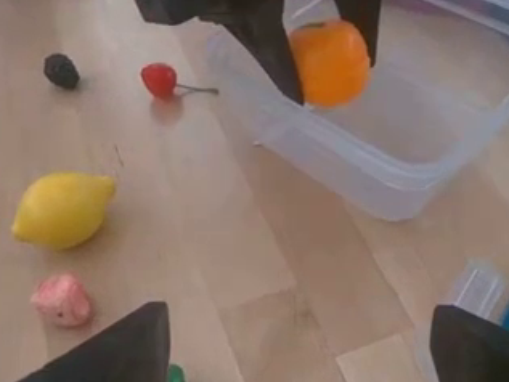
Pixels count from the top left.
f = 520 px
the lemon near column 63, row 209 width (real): 1.8 inches.
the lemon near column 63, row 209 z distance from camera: 11.5 inches.
